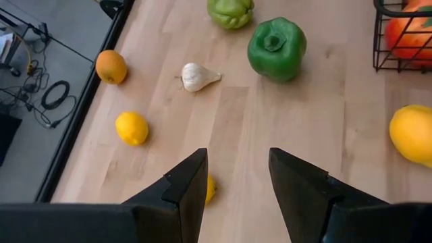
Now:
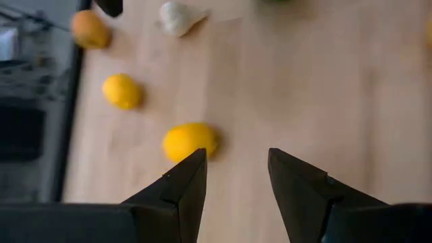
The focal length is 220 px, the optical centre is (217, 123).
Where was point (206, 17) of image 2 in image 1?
[220, 80]
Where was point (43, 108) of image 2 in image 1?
[20, 116]
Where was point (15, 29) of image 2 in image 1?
[11, 34]
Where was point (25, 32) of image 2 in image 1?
[23, 39]
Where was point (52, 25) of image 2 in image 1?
[52, 38]
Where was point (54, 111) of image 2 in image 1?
[32, 122]
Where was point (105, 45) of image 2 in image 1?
[121, 82]
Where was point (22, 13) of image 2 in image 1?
[24, 22]
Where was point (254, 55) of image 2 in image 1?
[256, 120]
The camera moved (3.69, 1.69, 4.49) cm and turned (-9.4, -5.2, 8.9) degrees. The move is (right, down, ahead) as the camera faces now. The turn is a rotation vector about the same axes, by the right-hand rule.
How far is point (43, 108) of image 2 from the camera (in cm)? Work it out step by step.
Match in image 1: (20, 116)
Lens distortion: small
Without the rotation = (20, 116) rotated by (9.4, 5.2, -8.9) degrees = (51, 109)
Parallax in x = 51 - 43 = 8 px, too small to triangulate
Depth by eye ≈ 221.5 cm
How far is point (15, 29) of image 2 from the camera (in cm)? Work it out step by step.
Match in image 1: (11, 34)
Lens distortion: small
Without the rotation = (11, 34) rotated by (9.4, 5.2, -8.9) degrees = (20, 31)
Parallax in x = 20 - 15 = 5 px, too small to triangulate
Depth by eye ≈ 240.0 cm
